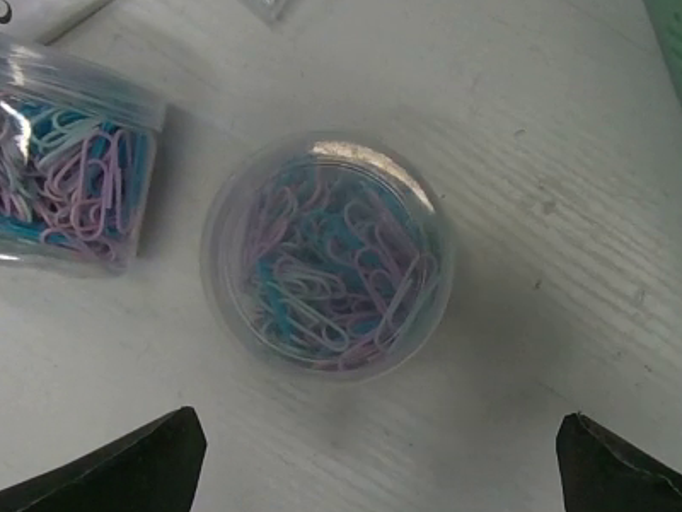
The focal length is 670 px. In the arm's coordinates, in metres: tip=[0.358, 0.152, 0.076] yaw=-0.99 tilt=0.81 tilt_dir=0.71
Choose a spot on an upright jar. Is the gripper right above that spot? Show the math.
Upright jar: at (328, 256)
Where the gripper would land: (411, 391)
Error right in the picture ≈ -0.015 m
Error up in the picture ≈ 0.039 m
Picture right, in the arm's axes = (cos(yaw), sin(yaw)) = (cos(-0.99), sin(-0.99)) = (0.549, -0.836)
Picture up, in the arm's axes = (-sin(yaw), cos(yaw)) = (0.836, 0.549)
Move = error right × picture right + error up × picture up = -0.015 × (0.549, -0.836) + 0.039 × (0.836, 0.549) = (0.024, 0.034) m
Target = tip + move = (0.358, 0.152) + (0.024, 0.034) = (0.382, 0.186) m
Distance to move = √(0.024² + 0.034²) = 0.042 m
Lined up (within 0.02 m)? 0.042 ≥ 0.02, so no
